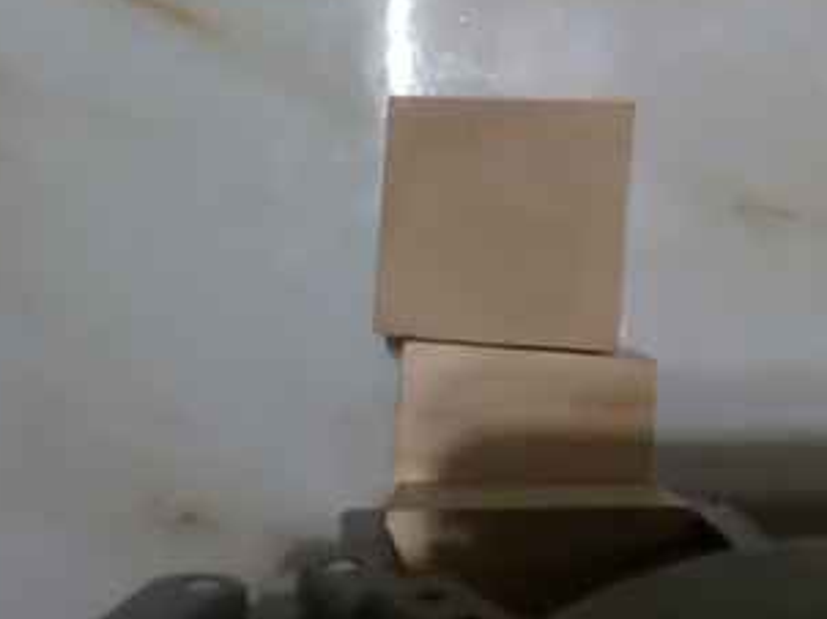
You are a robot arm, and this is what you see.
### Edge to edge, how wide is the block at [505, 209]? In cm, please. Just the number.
4.7

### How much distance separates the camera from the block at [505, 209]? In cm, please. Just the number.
24.2

